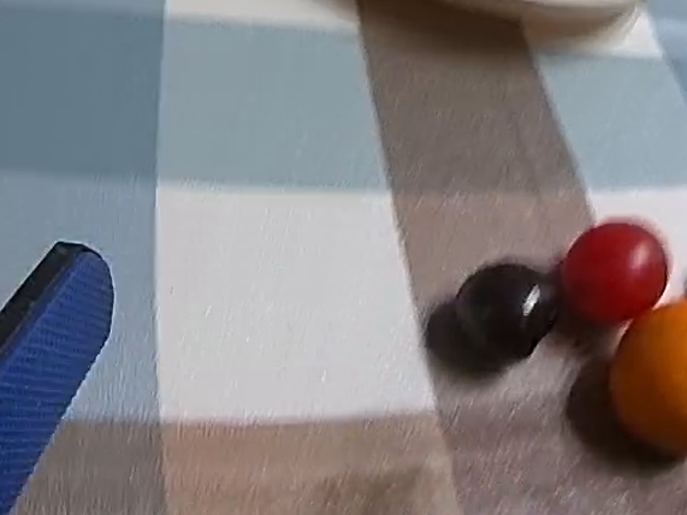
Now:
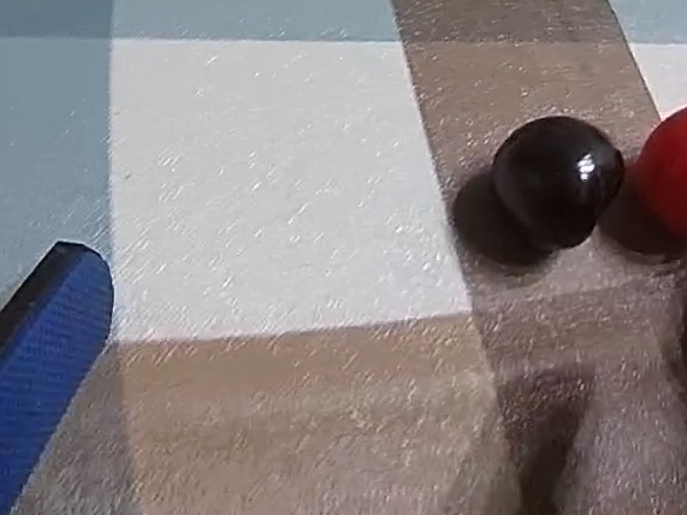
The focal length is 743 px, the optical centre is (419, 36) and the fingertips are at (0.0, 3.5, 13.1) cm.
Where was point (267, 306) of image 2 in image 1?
[275, 398]
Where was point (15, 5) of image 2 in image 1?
[73, 152]
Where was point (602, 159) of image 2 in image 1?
[545, 294]
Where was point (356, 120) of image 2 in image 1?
[349, 257]
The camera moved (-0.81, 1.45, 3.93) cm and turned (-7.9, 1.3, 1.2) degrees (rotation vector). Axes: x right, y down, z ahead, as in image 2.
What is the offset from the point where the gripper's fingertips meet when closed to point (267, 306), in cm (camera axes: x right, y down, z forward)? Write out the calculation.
Match in image 1: (275, 398)
Lens distortion: too large to triangulate
Estimated depth ≈ 12.4 cm
Right of the camera ≈ -2.7 cm
Down from the camera ≈ 4.8 cm
From the fingertips = (right, down, depth) - fingertips = (-2.7, 4.8, 12.4) - (0.0, 3.5, 13.1) = (-2.7, 1.3, -0.7) cm
Between the fingers? maybe
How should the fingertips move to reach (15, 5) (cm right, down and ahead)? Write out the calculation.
Match in image 1: (73, 152)
Lens distortion: too large to triangulate
Estimated depth ≈ 14.4 cm
Right of the camera ≈ -8.8 cm
Down from the camera ≈ -0.7 cm
From the fingertips = (right, down, depth) - fingertips = (-8.8, -0.7, 14.4) - (0.0, 3.5, 13.1) = (-8.8, -4.2, 1.3) cm
Between the fingers? no
